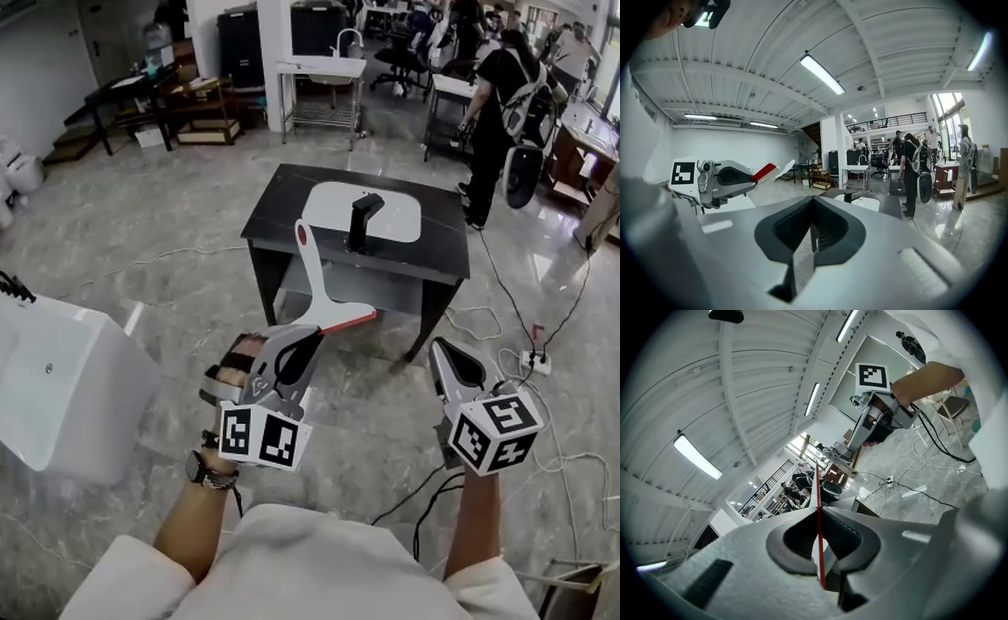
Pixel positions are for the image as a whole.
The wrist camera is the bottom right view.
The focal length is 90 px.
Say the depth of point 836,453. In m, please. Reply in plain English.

That's 2.78 meters.

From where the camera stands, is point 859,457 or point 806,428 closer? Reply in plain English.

Point 859,457 is closer.

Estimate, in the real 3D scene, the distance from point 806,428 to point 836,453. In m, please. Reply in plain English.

They're about 2.31 meters apart.

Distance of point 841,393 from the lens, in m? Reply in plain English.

3.51 meters, roughly.

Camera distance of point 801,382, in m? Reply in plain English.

That's 2.01 meters.

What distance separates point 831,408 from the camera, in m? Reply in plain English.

Approximately 4.12 meters.

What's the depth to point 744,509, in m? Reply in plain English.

Roughly 6.05 meters from the viewpoint.

